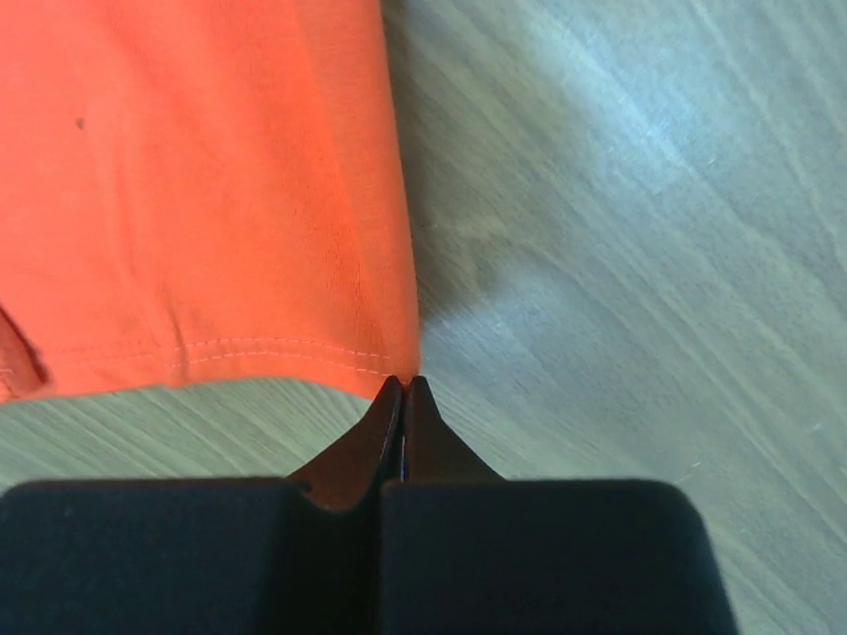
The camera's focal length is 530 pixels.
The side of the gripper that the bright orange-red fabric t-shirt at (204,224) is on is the left.
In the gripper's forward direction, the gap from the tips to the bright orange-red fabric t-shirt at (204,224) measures 5 centimetres.
